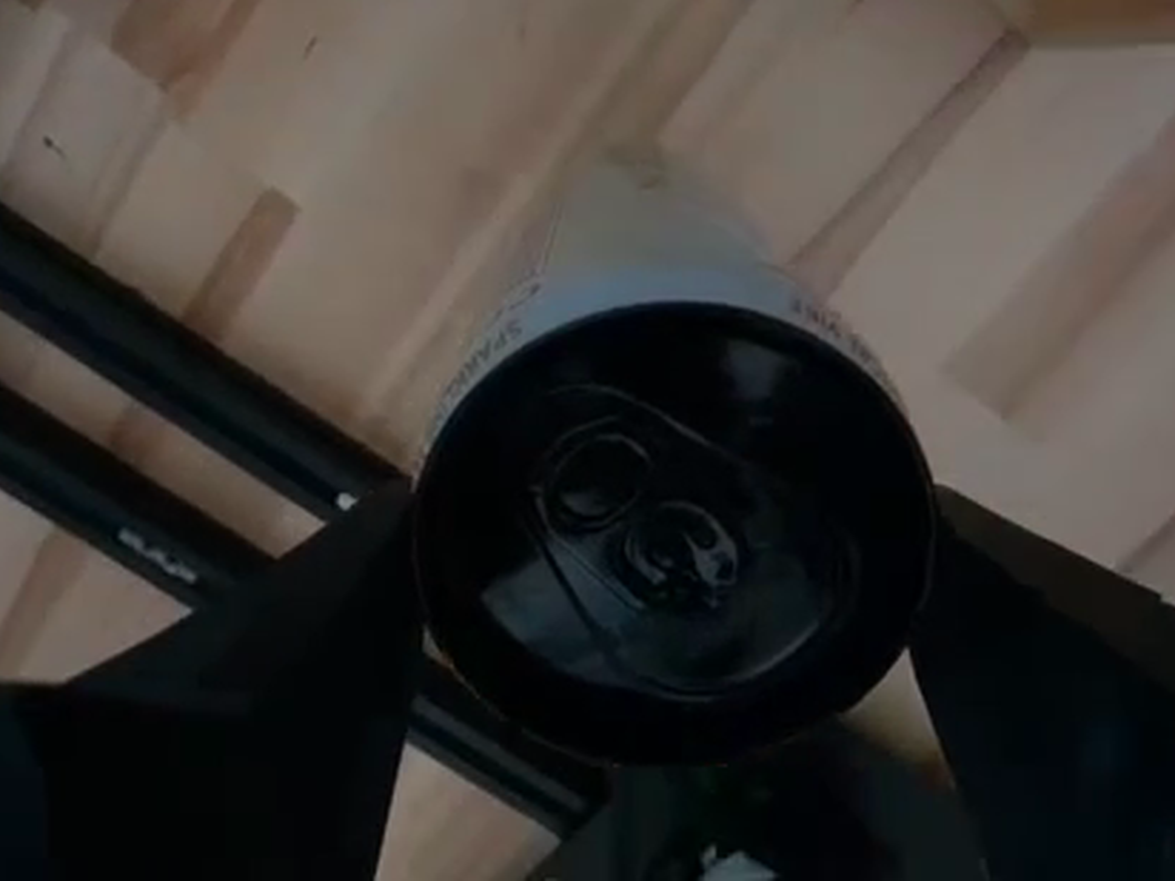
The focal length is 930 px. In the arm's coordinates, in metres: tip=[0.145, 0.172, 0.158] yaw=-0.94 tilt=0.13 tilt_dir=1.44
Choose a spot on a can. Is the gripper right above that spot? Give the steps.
Can: pixel (677, 520)
Going straight down, the gripper lands at: (682, 538)
Offset right in the image ≈ 0.000 m
Offset up in the image ≈ 0.010 m
Image right, in the arm's axes = (cos(yaw), sin(yaw)) = (cos(-0.94), sin(-0.94)) = (0.590, -0.808)
Image up, in the arm's axes = (-sin(yaw), cos(yaw)) = (0.808, 0.590)
Move = offset right × image right + offset up × image up = 0.000 × (0.590, -0.808) + 0.010 × (0.808, 0.590) = (0.008, 0.006) m
Goal = tip + move = (0.145, 0.172) + (0.008, 0.006) = (0.153, 0.178) m
Distance to move = √(0.008² + 0.006²) = 0.010 m
Lined up (within 0.02 m)? 0.010 < 0.02, so yes
